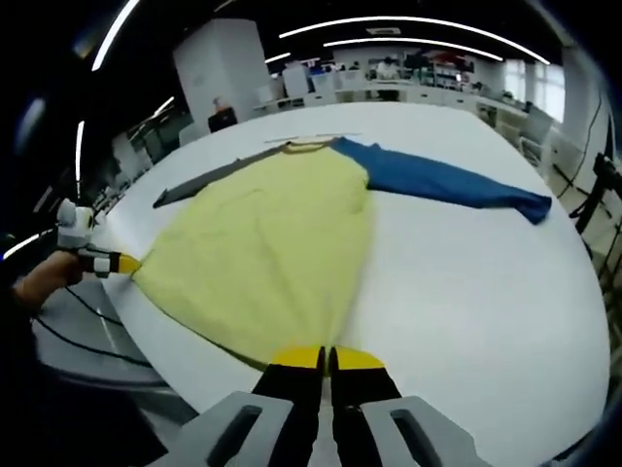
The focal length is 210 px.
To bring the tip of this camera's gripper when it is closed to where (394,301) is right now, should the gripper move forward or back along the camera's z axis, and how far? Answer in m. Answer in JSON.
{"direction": "forward", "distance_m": 0.020}

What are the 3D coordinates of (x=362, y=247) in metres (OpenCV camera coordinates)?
(0.037, -0.002, 0.188)

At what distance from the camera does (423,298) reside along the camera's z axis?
0.470 feet

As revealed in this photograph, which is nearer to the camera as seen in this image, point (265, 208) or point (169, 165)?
point (265, 208)

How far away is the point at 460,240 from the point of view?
0.560 ft

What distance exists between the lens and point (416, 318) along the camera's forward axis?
13.4 cm

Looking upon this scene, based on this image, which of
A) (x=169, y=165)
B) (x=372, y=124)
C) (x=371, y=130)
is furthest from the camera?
(x=169, y=165)

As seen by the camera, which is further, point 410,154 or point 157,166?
point 157,166

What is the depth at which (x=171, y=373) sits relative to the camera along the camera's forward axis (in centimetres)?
12.9

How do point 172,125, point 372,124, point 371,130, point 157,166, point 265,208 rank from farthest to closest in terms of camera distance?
1. point 172,125
2. point 157,166
3. point 372,124
4. point 371,130
5. point 265,208

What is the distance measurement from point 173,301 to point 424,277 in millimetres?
257

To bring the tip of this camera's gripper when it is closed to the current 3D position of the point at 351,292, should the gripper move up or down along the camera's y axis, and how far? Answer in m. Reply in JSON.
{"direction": "up", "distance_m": 0.022}

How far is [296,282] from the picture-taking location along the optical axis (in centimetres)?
17.1

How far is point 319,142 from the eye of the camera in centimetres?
41.1

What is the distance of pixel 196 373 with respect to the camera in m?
0.129

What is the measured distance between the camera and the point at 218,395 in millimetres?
116

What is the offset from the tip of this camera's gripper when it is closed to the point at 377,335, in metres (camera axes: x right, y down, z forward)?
(0.028, 0.004, 0.005)

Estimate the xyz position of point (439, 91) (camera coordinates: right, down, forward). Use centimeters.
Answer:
(121.6, -163.7, 139.6)

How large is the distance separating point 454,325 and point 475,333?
2.0cm

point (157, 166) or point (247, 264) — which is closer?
point (247, 264)

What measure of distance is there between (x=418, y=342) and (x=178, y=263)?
0.286 m

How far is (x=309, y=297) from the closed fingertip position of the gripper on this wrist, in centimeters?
4.1

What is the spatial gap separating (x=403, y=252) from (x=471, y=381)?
126mm

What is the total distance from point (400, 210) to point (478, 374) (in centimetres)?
18.1

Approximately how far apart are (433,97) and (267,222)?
2309mm

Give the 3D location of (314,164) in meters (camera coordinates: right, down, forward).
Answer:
(-0.013, -0.145, 0.329)

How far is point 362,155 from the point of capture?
1.060ft
